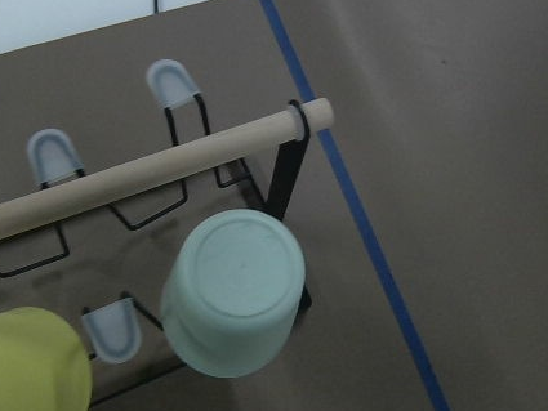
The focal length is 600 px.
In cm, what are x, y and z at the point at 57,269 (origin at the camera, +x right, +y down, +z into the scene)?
(-14.9, 4.4, 40.9)

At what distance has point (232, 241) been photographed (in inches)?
10.40

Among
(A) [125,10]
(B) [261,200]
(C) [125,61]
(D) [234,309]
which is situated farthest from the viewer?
(A) [125,10]

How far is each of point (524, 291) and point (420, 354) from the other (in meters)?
0.093

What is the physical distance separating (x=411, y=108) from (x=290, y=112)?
0.772 feet

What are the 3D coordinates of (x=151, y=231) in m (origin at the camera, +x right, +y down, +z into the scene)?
(-0.087, 0.018, 0.425)

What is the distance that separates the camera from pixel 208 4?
48.8 cm

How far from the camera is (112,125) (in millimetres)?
447

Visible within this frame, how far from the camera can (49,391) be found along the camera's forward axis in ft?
0.770

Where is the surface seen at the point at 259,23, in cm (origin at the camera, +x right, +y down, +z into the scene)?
(-1.2, -14.8, 48.8)

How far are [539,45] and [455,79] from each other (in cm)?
8.4

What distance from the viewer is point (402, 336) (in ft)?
1.373

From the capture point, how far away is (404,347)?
41.6 centimetres

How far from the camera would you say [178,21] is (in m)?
0.481

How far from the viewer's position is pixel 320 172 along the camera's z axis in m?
0.452

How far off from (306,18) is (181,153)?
0.282 m

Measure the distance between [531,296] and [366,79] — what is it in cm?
20.8

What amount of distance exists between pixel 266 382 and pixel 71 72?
27.2 centimetres

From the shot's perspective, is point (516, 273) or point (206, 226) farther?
point (516, 273)

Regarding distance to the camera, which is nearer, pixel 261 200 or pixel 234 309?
pixel 234 309

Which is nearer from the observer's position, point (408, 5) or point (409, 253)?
point (409, 253)

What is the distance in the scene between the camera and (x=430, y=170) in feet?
1.514

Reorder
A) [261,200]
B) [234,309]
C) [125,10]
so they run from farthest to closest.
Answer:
[125,10] > [261,200] > [234,309]
